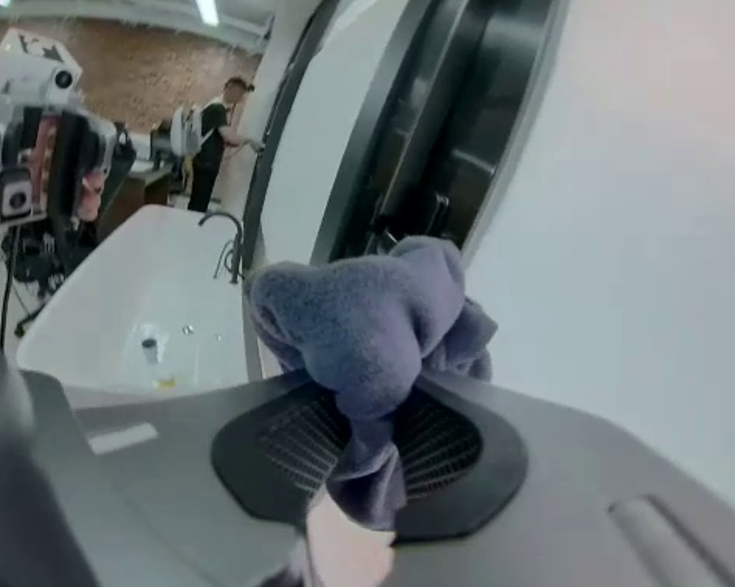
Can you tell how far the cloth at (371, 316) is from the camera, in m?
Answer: ~0.082 meters
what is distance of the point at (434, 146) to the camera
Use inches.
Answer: ~7.6 inches
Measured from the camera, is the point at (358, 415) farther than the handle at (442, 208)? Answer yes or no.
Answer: no
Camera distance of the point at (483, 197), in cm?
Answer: ~16.3 centimeters
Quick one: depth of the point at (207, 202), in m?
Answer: ~1.765 meters
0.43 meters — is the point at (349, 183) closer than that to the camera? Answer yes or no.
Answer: yes
